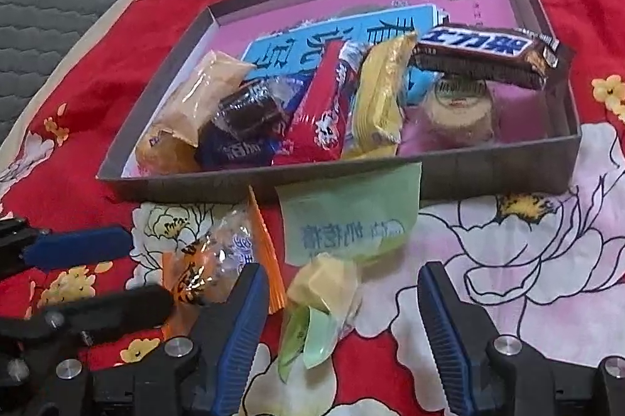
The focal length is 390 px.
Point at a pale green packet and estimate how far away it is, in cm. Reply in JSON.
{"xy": [345, 229], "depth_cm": 17.1}
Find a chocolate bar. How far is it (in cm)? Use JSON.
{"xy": [483, 54], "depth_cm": 16.0}
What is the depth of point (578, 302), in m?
0.125
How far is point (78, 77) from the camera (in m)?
0.435
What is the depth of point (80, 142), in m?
0.366
